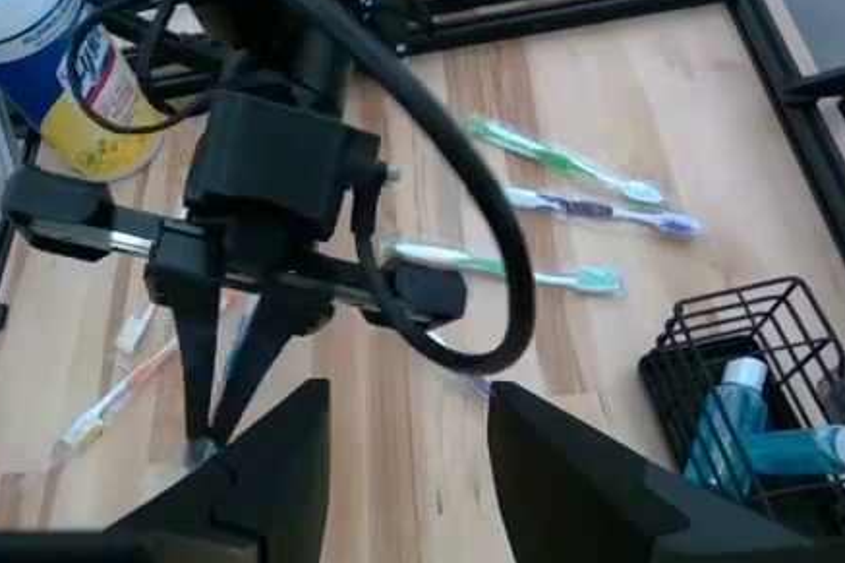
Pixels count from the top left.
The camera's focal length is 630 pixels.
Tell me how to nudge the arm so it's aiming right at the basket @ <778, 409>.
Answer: right: 27.2 cm, down: 15.8 cm
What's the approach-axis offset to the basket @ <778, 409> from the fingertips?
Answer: 26.4 cm
